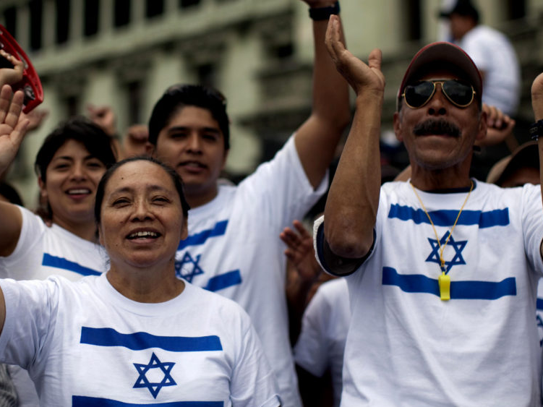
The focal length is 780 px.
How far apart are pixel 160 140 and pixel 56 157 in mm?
490

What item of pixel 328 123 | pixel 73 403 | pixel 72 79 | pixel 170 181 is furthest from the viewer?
pixel 72 79

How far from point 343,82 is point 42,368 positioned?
1749mm

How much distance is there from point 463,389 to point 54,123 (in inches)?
919

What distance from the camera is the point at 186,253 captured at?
3297mm

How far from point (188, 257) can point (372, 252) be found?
100 cm

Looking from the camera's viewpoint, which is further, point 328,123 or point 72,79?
point 72,79

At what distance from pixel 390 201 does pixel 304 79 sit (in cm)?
1344

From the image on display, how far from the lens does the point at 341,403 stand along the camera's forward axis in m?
2.59

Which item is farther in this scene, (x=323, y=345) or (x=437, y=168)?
(x=323, y=345)

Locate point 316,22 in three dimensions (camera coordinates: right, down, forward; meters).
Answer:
(0.19, -0.77, 3.34)

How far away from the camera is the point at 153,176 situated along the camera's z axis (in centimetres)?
278

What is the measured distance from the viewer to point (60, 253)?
311 cm

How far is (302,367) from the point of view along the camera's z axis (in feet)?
13.3

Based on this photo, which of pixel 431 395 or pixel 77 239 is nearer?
pixel 431 395

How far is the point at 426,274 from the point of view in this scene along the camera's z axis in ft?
8.30

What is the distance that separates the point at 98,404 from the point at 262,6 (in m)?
17.6

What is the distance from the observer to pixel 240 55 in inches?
776

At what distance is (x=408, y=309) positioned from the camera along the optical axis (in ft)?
8.19

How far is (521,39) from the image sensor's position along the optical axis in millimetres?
12395

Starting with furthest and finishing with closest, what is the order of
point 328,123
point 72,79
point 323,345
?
point 72,79, point 323,345, point 328,123

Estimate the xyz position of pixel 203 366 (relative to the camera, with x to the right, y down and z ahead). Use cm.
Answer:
(-22, 52, 249)

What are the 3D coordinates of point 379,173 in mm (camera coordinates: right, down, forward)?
(338, -93, 2475)
